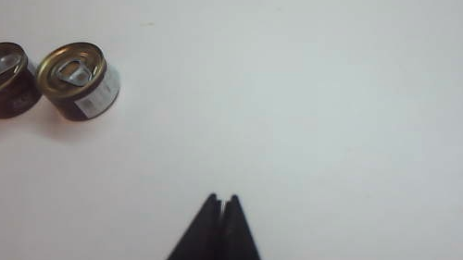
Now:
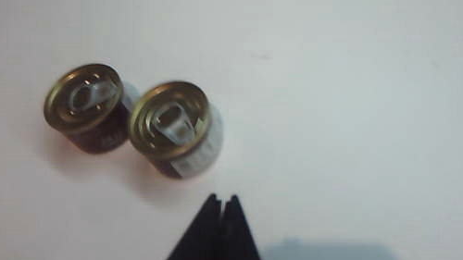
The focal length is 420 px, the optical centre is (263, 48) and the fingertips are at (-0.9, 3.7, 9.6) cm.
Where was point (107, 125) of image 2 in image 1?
[16, 87]
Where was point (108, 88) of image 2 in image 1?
[14, 58]
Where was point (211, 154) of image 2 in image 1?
[110, 96]
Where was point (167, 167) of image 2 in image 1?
[73, 110]
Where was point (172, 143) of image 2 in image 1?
[74, 85]
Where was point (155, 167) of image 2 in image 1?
[64, 116]
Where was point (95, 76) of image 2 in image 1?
[2, 52]
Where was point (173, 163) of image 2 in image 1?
[77, 102]
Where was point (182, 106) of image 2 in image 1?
[80, 60]
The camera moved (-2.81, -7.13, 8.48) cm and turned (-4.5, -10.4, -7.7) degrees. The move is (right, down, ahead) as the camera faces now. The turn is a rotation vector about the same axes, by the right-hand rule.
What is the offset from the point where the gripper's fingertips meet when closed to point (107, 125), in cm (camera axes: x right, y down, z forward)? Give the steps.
Same point in image 1: (16, 87)
Lens distortion: small
Without the rotation = (16, 87) rotated by (4.5, 10.4, 7.7) degrees = (109, 26)
Shift in y = 26 − 125 = -99 px
Pixels from centre = 26 − 48 = -22 px
Depth = (focal length × move down − pixels from centre × move ahead) / shift = (420 × (-7.13) − (-22) × 8.48) / (-99) = (-2994.6 − (-186.56)) / (-99) = -2808.04 / (-99) = 28.4 cm
Right of the camera = (x − centre x) × depth / focal length = (107 − 263) × 28.4 / 420 = -10.5 cm
Down from the camera = (y − centre y) × depth / focal length = (125 − 48) × 28.4 / 420 = 5.2 cm
Offset = (right, down, depth) − fingertips = (-10.5, 5.2, 28.4) − (-0.9, 3.7, 9.6) = (-9.6, 1.5, 18.8) cm
Between the fingers? no
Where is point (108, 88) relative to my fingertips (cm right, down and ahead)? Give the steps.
Same point in image 1: (14, 58)
Lens distortion: small
Without the rotation = (14, 58) rotated by (4.5, 10.4, 7.7) degrees = (110, 0)
Shift in y = 0 − 88 = -88 px
Pixels from centre = 0 − 48 = -48 px
Depth = (focal length × move down − pixels from centre × move ahead) / shift = (420 × (-7.13) − (-48) × 8.48) / (-88) = (-2994.6 − (-407.04)) / (-88) = -2587.56 / (-88) = 29.4 cm
Right of the camera = (x − centre x) × depth / focal length = (108 − 263) × 29.4 / 420 = -10.8 cm
Down from the camera = (y − centre y) × depth / focal length = (88 − 48) × 29.4 / 420 = 2.8 cm
Offset = (right, down, depth) − fingertips = (-10.8, 2.8, 29.4) − (-0.9, 3.7, 9.6) = (-9.9, -0.9, 19.8) cm
Between the fingers? no
